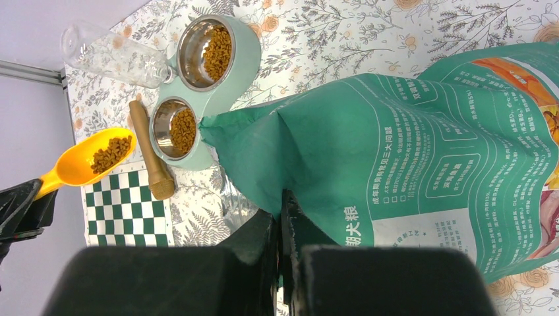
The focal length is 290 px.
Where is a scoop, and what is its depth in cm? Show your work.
Location: (72, 174)
Edge pixels: (39, 190), (134, 135)
Apparent size = sqrt((134 - 39)^2 + (190 - 135)^2) = 110 px
Actual size: about 15.5 cm
Depth = focal length * actual size / apparent size = 290 * 15.5 / 110 = 40.9 cm
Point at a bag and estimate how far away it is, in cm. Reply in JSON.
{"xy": [412, 160], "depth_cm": 16.5}
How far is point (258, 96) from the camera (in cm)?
51.3
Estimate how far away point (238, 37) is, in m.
0.47
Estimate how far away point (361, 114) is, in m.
0.16
